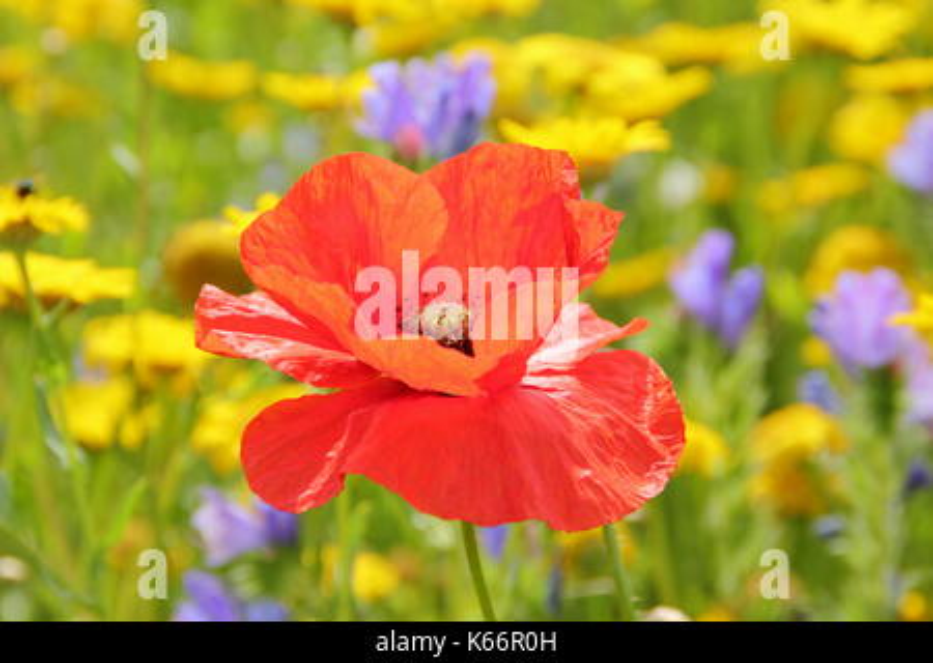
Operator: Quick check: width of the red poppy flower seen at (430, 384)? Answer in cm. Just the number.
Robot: 7.5
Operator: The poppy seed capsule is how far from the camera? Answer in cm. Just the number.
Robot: 37.7
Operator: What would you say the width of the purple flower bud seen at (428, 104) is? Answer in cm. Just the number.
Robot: 3.2
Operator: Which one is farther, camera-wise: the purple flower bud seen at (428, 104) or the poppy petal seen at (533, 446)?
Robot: purple flower bud
